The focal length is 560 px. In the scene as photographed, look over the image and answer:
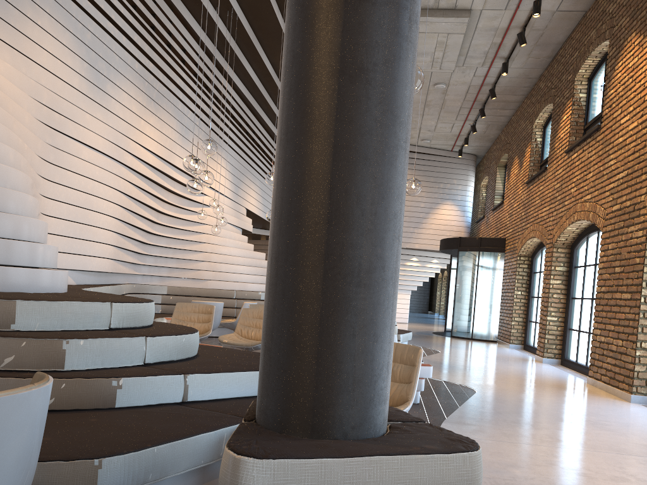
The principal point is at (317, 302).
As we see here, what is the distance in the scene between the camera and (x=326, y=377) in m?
1.41

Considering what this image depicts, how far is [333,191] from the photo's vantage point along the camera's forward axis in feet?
4.60

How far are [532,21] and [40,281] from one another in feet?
32.0

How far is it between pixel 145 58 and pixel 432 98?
870 centimetres

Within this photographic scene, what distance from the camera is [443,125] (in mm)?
16460

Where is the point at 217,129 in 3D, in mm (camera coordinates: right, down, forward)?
(-1955, -3383, 10890)

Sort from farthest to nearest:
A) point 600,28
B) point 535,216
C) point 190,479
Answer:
point 535,216 → point 600,28 → point 190,479

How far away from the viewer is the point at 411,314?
3152cm

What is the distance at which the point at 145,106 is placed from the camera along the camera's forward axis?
25.5 feet

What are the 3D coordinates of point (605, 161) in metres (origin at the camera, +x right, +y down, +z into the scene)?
(4.21, -2.06, 8.12)

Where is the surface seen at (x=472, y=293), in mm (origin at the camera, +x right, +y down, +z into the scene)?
(4184, -254, 15012)

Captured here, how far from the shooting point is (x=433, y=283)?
121 feet

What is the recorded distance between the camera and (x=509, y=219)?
14.4 metres

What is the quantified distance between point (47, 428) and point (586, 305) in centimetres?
909

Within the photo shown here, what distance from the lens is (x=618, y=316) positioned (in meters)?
7.25

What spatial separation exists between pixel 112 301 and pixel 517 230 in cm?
1187

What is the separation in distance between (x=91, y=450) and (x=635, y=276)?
22.1 ft

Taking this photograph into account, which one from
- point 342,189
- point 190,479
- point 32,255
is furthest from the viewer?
point 32,255

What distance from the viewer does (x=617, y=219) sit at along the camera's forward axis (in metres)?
7.52

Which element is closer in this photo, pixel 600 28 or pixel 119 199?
pixel 119 199

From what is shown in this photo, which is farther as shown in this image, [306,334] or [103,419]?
[103,419]

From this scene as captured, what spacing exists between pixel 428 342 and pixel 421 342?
25cm
